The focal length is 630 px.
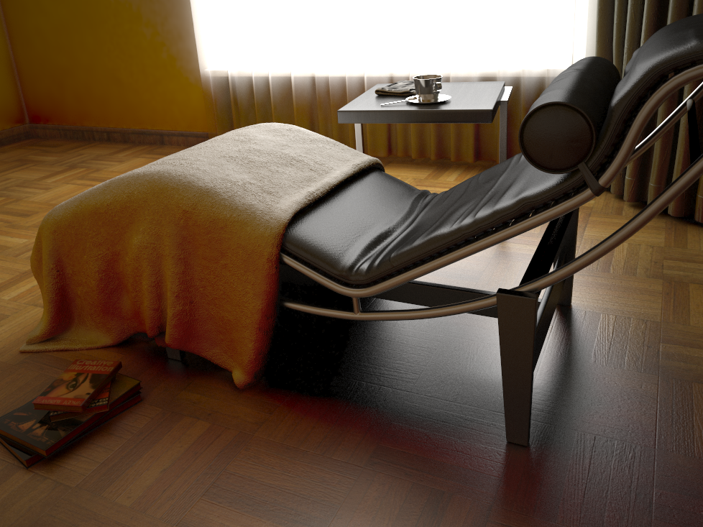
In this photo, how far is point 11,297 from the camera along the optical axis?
213 cm

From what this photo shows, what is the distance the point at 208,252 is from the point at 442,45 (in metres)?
1.89

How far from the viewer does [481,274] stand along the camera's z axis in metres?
2.05

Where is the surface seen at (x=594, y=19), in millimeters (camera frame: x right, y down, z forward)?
(1023, -1021, 2582)

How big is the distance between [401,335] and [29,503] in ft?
3.06

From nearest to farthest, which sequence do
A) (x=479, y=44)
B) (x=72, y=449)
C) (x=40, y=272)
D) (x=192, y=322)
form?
(x=72, y=449)
(x=192, y=322)
(x=40, y=272)
(x=479, y=44)

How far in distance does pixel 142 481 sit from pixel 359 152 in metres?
1.04

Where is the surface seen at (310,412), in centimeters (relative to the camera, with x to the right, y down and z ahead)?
(-9, 34, 148)

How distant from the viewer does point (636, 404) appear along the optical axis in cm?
143

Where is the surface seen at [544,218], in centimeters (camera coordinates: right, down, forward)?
(35, -8, 114)

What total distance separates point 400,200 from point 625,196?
1.21m

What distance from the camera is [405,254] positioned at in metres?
1.32

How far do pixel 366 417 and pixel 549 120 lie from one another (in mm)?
762

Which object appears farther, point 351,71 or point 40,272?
point 351,71

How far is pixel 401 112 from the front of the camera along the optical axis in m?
1.97

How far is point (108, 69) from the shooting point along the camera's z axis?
396 centimetres

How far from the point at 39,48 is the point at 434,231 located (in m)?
3.89

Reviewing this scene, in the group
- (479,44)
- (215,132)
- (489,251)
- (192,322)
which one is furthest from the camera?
(215,132)

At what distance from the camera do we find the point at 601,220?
238 centimetres

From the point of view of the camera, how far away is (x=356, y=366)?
5.36 feet

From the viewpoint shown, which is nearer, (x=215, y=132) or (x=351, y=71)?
(x=351, y=71)

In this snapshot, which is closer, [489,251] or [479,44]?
[489,251]

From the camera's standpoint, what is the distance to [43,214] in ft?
9.50
